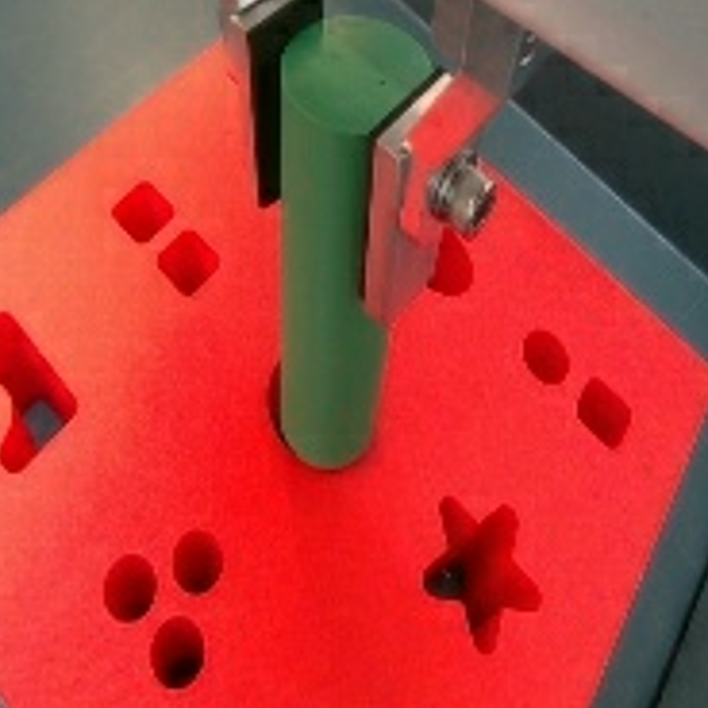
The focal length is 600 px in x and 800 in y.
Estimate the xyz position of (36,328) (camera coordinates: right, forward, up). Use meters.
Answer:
(-0.108, 0.195, 0.006)

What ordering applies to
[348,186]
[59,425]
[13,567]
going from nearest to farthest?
1. [348,186]
2. [13,567]
3. [59,425]

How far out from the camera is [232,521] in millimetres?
183

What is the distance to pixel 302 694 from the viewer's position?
16.9cm

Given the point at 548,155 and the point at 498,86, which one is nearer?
the point at 498,86

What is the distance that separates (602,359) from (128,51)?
267 mm

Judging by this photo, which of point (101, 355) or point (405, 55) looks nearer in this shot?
point (405, 55)

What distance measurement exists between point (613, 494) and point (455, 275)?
0.283 feet

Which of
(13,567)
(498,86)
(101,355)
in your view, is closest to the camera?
(498,86)

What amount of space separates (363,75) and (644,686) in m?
0.210

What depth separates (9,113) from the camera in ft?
0.951

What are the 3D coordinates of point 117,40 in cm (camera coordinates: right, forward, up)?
(-13.2, 32.2, 13.1)

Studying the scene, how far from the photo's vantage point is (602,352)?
0.235 metres

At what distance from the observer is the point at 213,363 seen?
7.98 inches

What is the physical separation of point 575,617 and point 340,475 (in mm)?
80

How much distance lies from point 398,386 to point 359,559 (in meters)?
0.049

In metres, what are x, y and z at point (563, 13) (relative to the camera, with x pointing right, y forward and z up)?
(0.024, 0.070, 0.029)

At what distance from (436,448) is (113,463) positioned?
0.346 feet

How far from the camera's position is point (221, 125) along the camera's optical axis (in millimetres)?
245

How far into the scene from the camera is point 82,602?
0.544 feet

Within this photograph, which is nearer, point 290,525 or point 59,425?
point 290,525

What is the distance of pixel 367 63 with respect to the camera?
0.423 ft

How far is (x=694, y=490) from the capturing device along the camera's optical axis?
0.278 meters
